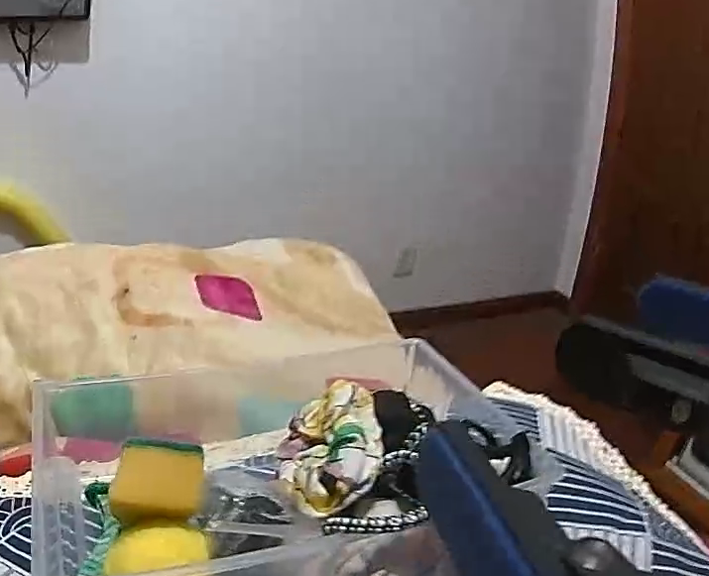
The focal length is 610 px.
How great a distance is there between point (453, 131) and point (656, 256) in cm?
88.0

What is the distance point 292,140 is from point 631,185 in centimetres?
131.1

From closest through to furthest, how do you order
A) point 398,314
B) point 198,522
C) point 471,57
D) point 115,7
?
point 198,522 → point 115,7 → point 471,57 → point 398,314

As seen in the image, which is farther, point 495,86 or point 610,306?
point 610,306

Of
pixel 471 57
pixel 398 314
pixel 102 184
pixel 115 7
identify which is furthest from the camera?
pixel 398 314

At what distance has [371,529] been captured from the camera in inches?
9.60

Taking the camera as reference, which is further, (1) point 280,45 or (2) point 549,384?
(2) point 549,384

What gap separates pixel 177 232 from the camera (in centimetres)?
158.6

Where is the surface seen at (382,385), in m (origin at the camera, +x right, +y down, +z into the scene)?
(0.021, 0.067, 0.424)

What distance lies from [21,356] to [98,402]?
347mm

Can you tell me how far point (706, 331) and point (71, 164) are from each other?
1474 millimetres

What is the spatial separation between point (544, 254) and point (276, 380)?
221.1 cm

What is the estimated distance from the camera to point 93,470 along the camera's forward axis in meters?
0.343

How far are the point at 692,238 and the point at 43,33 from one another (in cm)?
206.0

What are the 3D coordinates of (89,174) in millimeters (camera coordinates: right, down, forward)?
(-653, -285, 1402)

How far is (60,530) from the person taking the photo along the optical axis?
0.777 ft

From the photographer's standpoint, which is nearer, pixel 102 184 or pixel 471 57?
pixel 102 184

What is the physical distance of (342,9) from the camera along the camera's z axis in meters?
1.581

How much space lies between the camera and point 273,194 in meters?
1.691

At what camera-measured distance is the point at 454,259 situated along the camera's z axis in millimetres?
2157

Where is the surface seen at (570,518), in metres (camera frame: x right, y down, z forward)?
(0.138, 0.138, 0.339)

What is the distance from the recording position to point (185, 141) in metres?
1.500

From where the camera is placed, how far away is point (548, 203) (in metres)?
2.316
